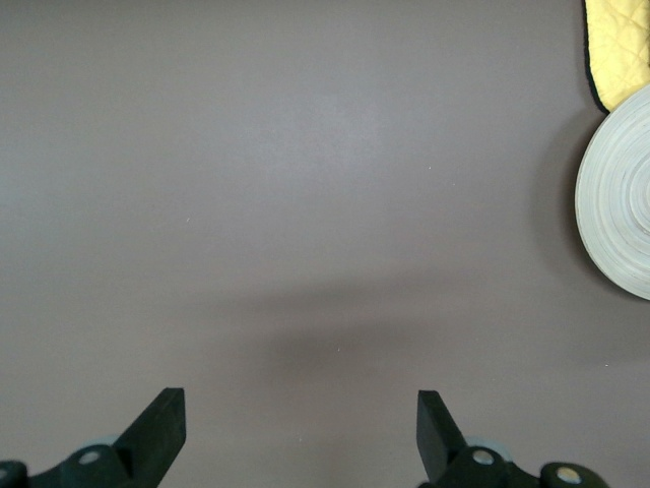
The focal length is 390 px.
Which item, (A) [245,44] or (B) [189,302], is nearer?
(A) [245,44]

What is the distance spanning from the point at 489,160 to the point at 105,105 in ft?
1.727

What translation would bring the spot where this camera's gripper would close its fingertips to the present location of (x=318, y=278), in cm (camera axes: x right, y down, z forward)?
(-0.3, -2.1, 39.0)

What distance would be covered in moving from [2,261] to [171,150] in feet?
0.961

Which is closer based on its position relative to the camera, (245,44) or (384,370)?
(245,44)

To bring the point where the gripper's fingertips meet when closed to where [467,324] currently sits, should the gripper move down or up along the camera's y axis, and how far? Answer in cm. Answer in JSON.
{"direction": "down", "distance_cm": 4.7}

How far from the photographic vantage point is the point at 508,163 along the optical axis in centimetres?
53.3

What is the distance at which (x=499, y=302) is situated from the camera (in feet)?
1.824

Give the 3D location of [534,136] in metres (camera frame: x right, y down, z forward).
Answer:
(0.279, -0.151, 0.529)

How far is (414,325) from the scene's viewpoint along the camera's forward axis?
0.561 meters

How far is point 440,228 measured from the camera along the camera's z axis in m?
0.544

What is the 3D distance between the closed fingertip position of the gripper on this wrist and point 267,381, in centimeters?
43.7

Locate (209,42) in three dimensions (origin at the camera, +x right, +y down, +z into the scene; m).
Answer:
(-0.157, -0.273, 0.518)

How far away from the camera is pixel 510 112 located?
0.525m

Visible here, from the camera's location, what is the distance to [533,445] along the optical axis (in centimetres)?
58.1

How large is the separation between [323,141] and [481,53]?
240mm

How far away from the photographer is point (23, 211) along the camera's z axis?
0.547m

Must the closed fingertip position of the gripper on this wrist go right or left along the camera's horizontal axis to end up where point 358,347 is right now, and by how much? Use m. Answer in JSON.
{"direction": "right", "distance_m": 0.053}

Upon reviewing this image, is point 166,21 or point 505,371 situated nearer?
point 166,21

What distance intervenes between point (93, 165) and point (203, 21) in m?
0.244

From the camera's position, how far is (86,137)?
0.534 m

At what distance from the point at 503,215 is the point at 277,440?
0.461 m

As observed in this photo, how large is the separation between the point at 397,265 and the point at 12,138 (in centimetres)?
55.8

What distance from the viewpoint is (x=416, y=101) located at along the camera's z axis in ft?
1.722

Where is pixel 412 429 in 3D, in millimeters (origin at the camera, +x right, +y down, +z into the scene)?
(125, 268, 580)
